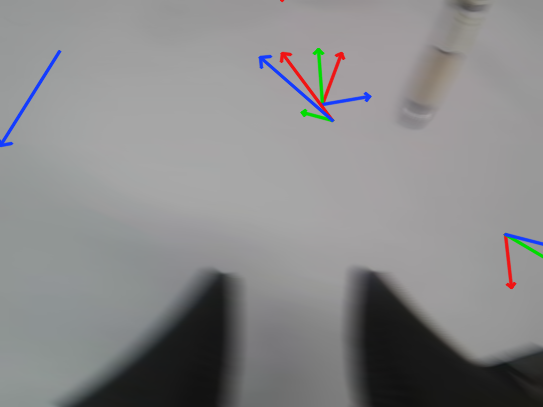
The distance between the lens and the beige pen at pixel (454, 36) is 326 mm.
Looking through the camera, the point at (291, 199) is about 316 mm away.
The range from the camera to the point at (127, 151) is 304 mm.
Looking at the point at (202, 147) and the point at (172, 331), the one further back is the point at (202, 147).
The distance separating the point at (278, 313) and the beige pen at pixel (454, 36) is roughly 212 mm.
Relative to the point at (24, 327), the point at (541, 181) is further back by 45 mm.
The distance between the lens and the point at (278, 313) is 312 mm.
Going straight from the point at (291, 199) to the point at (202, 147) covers 63 mm.
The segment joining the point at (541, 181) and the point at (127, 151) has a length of 271 mm.
